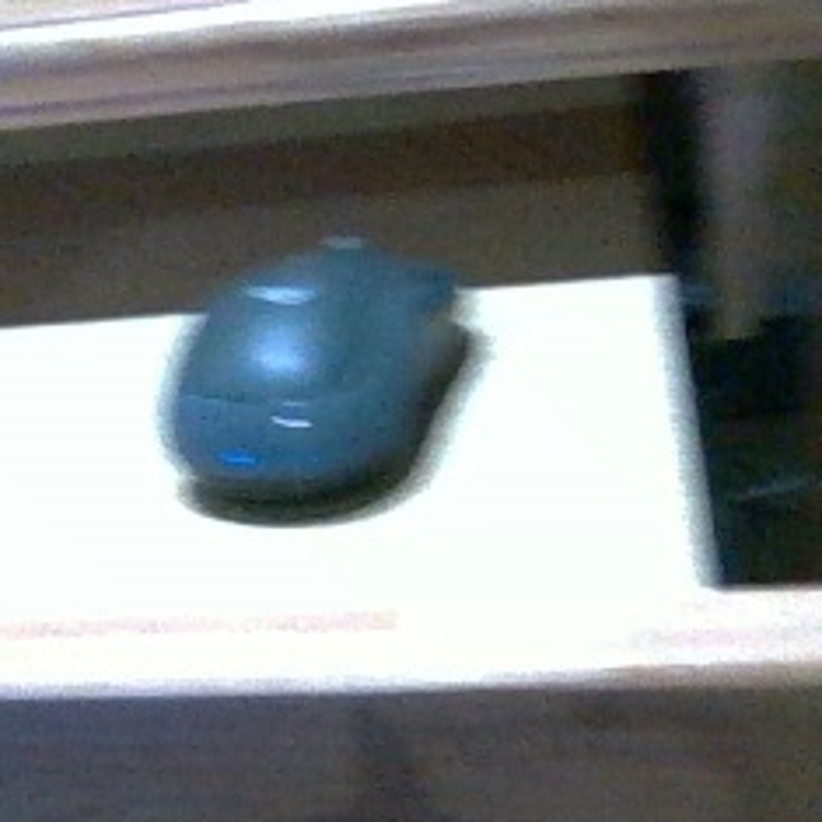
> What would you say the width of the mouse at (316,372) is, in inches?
2.6 inches.
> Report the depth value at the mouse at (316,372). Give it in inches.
11.4 inches.
